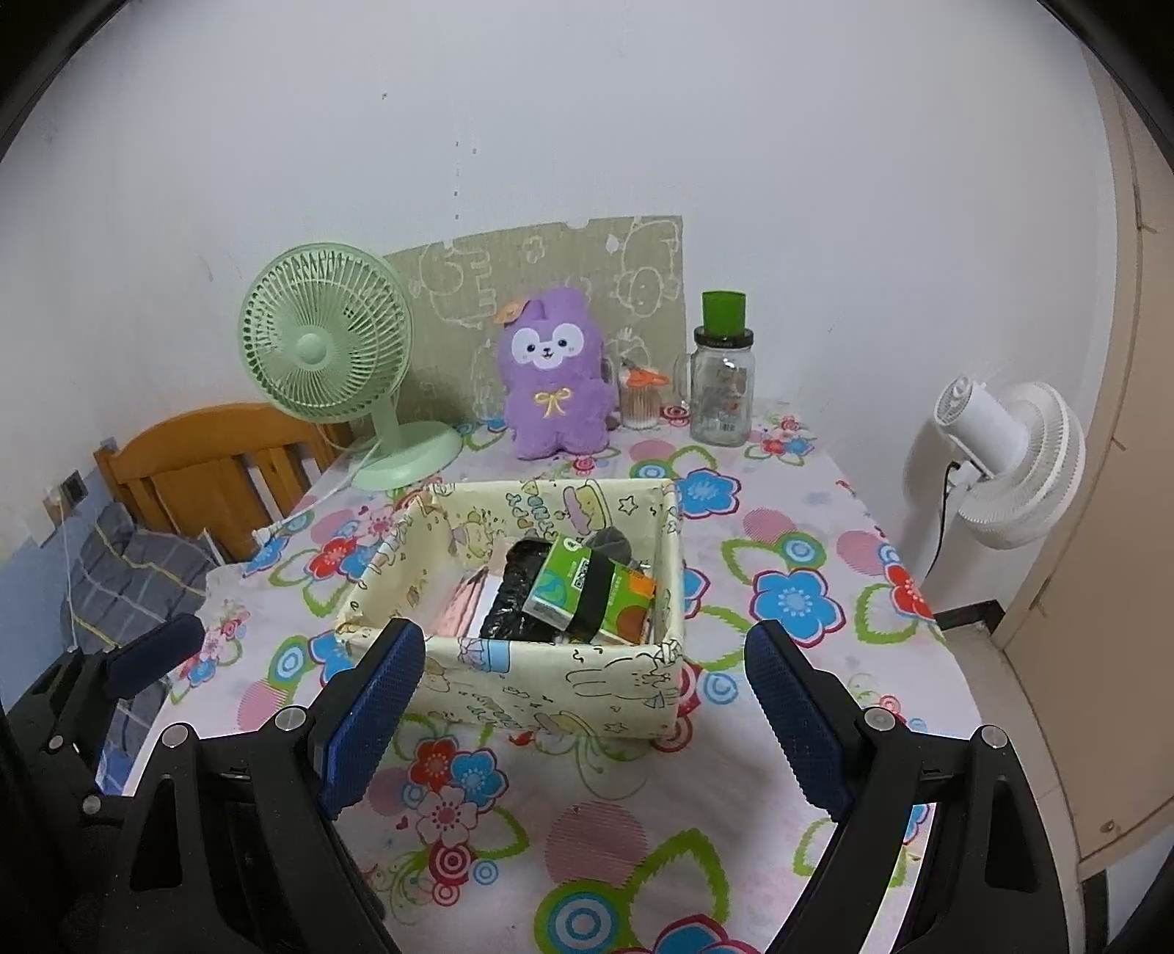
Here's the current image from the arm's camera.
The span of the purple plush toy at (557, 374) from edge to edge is 128 mm.
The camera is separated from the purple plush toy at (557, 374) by 533 mm.
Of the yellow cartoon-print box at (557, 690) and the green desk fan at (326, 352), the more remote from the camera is the green desk fan.
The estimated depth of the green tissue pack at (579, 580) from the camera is 277 mm.
